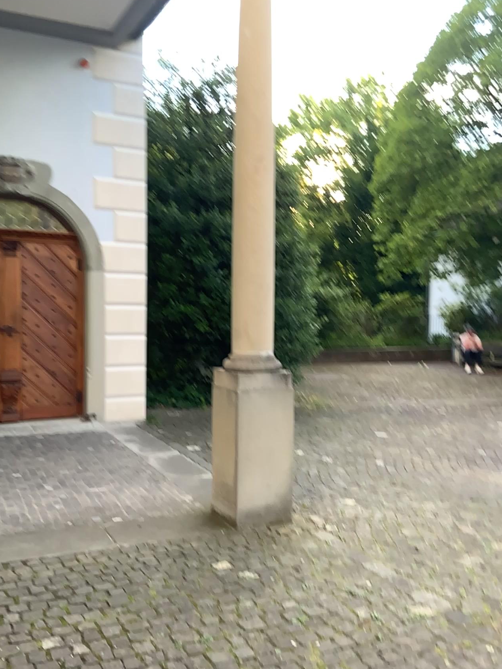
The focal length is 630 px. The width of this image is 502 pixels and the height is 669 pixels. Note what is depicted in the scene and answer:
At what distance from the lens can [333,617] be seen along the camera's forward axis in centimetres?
271

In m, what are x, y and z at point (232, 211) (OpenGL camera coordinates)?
(-0.12, 0.79, -4.05)

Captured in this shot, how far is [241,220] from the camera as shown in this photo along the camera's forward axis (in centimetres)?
404

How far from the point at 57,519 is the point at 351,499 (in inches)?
74.4

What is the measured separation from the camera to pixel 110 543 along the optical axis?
3490mm

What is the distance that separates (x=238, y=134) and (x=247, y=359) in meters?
1.45

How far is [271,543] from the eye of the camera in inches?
139

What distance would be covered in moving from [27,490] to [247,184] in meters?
2.54

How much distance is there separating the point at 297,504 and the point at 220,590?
1.32 meters

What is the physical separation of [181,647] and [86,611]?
51 centimetres

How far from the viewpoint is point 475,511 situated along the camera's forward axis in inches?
160

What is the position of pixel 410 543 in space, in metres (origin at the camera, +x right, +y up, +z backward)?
(0.88, -1.15, -3.54)

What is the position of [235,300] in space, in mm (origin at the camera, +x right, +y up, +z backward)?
(-102, 223, -4104)

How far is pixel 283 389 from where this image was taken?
432 centimetres

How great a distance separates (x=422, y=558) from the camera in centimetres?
334

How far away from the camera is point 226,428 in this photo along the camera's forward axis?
4.07 meters

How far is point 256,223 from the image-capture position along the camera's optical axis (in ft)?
13.4
